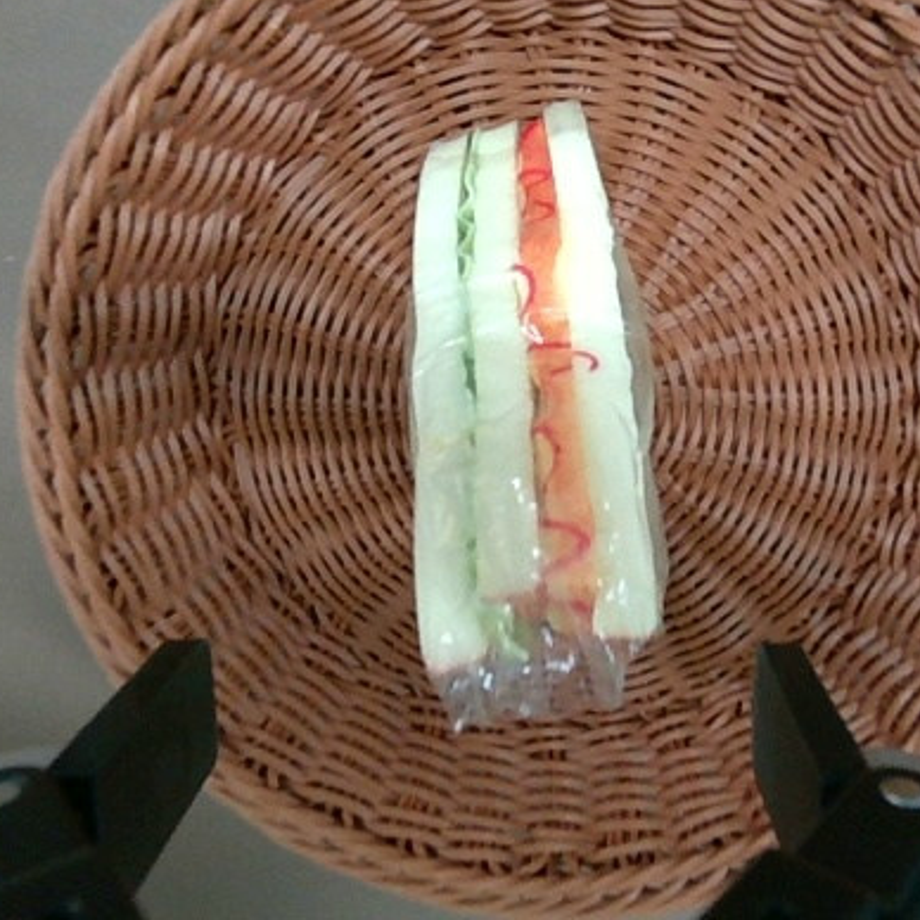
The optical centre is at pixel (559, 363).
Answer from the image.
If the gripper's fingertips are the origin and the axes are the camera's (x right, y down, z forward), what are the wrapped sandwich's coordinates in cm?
(0.6, -4.0, 3.0)
